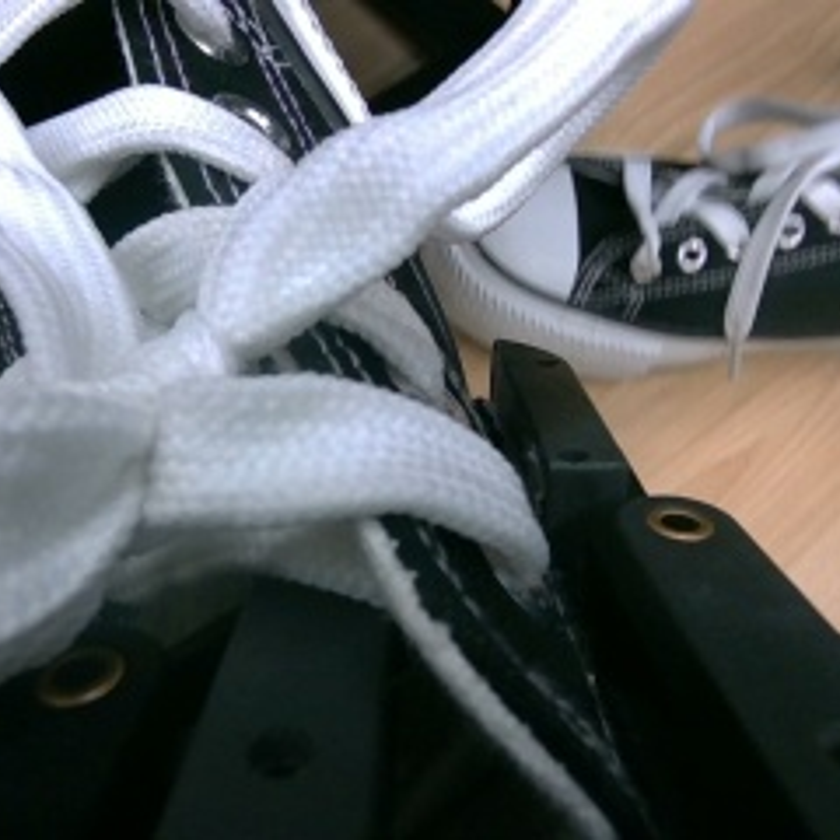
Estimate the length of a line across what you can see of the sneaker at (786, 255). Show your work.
True size ≈ 8.7 cm
Opposite edges: (783, 106), (788, 344)
Size in the image = √((788 - 783)² + (344 - 106)²) = 238 px
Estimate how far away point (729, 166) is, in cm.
26.5
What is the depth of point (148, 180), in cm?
9.3
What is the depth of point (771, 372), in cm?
30.3
